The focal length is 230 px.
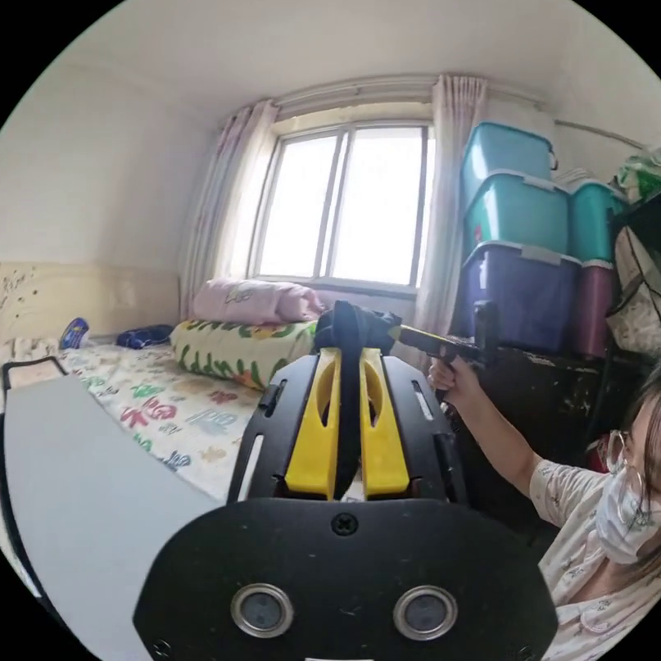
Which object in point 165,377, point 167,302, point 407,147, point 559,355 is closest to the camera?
point 559,355

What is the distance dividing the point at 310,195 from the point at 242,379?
1931 mm

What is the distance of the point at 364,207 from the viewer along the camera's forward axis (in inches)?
75.79

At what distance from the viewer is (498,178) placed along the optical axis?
720 millimetres

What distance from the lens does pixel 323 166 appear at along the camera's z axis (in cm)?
208.2

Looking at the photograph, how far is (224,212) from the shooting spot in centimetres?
201.6

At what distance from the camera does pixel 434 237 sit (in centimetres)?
131.2

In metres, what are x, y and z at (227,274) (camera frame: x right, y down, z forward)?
(-1.005, -0.542, 2.096)

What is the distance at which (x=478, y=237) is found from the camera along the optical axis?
96.9 centimetres

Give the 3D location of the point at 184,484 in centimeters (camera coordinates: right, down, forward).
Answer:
(-41.4, 41.0, 47.6)

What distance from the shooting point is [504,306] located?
2.557 ft

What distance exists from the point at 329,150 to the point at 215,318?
2.055 metres

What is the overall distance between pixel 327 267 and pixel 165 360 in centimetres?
158.9

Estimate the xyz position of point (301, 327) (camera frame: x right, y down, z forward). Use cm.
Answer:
(-16.3, -1.8, 126.5)

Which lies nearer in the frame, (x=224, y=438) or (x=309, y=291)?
(x=224, y=438)

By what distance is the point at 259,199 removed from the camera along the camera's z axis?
2293mm

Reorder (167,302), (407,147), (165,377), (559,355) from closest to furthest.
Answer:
(559,355)
(165,377)
(407,147)
(167,302)

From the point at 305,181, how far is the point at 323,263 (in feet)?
3.278

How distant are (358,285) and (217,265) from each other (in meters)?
1.340

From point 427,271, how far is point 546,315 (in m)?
0.801

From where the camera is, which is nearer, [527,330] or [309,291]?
[527,330]

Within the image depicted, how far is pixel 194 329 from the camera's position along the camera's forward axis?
58.25 inches
